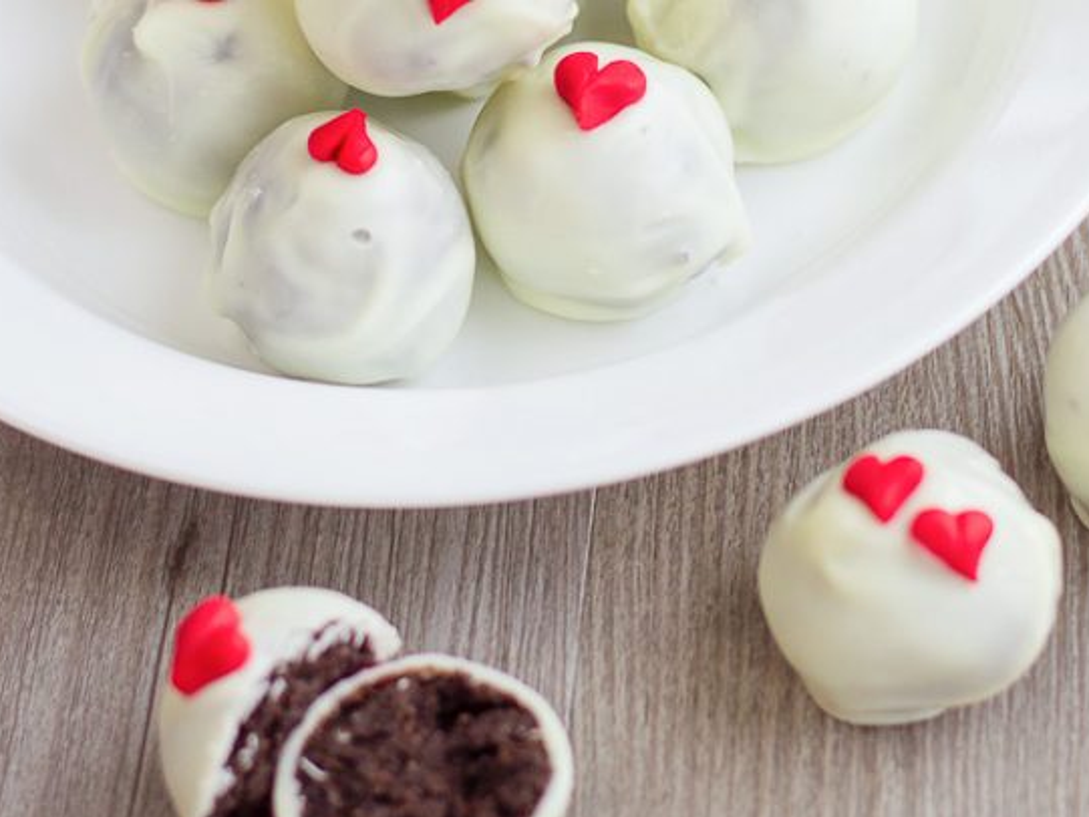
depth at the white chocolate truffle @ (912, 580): 0.318 m
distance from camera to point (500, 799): 0.313 m
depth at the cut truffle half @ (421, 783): 0.315 m
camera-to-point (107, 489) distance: 0.357 m
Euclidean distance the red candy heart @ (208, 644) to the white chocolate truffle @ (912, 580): 0.082 m
